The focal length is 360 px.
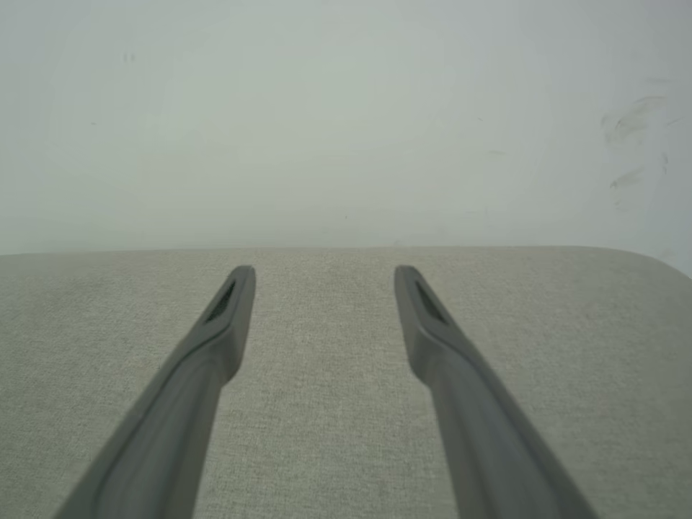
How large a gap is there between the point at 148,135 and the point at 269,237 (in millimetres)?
266

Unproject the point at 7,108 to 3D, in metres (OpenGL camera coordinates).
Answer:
(-0.586, 0.263, -0.541)

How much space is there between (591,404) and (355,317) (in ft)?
0.610

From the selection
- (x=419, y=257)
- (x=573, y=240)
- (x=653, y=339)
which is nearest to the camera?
(x=653, y=339)

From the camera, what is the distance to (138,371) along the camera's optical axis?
0.279 meters

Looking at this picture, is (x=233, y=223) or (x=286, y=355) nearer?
(x=286, y=355)

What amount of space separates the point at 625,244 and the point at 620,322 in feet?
1.246

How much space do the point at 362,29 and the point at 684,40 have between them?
1.402 feet

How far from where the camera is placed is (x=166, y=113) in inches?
21.17

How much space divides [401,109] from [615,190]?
1.191ft

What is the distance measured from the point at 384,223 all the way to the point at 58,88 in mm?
587

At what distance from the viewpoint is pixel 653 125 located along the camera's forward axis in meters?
0.517

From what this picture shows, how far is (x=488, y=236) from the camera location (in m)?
0.621

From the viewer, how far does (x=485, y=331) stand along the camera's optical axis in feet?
1.016

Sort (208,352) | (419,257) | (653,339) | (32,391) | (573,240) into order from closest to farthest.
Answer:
1. (208,352)
2. (32,391)
3. (653,339)
4. (419,257)
5. (573,240)

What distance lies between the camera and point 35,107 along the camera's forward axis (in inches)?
21.18

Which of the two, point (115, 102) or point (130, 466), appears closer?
point (130, 466)

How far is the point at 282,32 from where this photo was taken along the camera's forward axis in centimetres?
47.8

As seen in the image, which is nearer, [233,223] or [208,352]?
[208,352]

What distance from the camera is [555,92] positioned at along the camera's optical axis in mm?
502

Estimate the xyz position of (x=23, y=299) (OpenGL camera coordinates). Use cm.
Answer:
(-37.9, -4.8, -37.6)

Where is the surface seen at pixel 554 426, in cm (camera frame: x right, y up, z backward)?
(13.8, -11.0, -23.8)

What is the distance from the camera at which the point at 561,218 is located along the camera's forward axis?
596mm
